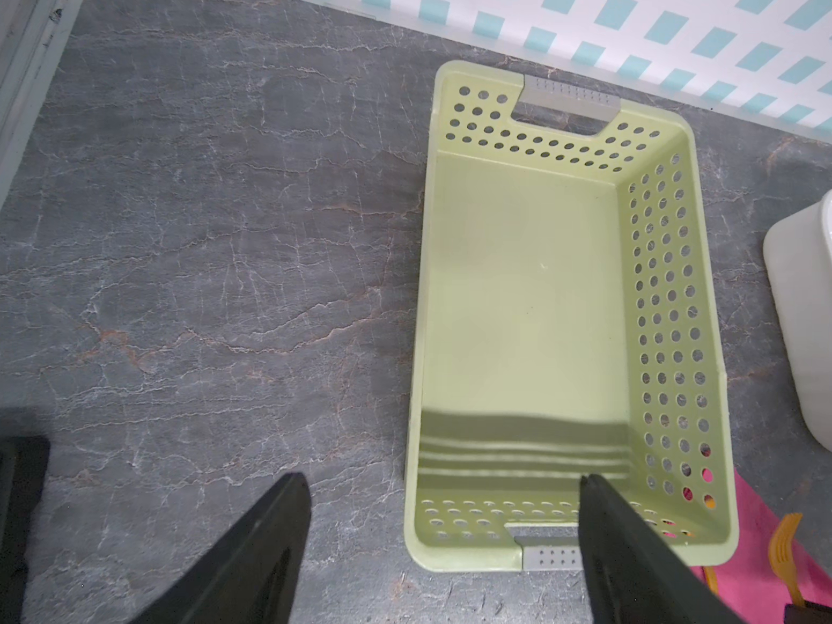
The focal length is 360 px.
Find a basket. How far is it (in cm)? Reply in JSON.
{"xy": [568, 365], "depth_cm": 30.9}
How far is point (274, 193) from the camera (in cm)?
29.2
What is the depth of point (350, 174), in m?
0.309
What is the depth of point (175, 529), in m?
0.232
